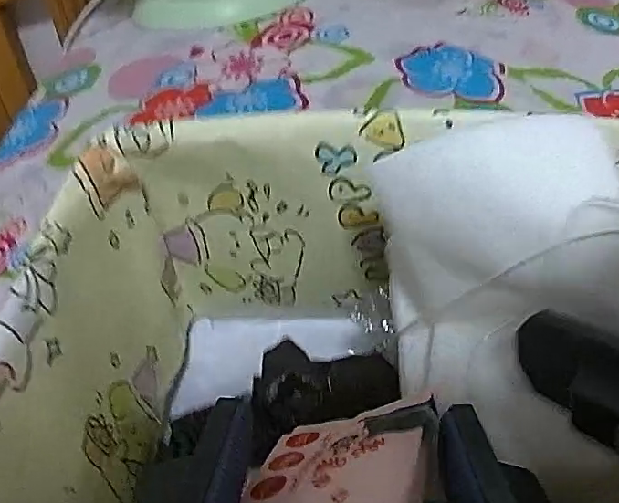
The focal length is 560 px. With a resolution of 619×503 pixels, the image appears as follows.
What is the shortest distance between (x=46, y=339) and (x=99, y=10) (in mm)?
501

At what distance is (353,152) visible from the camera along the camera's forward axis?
0.530 feet

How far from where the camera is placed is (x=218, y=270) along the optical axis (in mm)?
199

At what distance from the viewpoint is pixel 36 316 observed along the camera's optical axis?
12.6cm

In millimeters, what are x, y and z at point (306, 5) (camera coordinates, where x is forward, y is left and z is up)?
(463, 5, 217)

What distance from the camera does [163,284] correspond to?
0.194m

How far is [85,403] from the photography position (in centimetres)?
14.0

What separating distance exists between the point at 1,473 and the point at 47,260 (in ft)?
0.182

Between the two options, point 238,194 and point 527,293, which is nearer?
point 527,293

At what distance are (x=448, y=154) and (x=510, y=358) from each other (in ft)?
0.165

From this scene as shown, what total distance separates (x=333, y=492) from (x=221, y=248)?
10.8 cm

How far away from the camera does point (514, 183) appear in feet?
0.395

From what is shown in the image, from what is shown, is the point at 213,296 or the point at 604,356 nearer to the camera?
the point at 604,356

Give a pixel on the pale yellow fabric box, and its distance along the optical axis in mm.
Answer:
(113, 290), 163 mm

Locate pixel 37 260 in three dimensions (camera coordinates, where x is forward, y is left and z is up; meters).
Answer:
(0.131, 0.069, -0.002)

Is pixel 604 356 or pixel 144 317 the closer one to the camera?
pixel 604 356

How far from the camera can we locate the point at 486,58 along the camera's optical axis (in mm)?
373

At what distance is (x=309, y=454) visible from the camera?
0.379ft
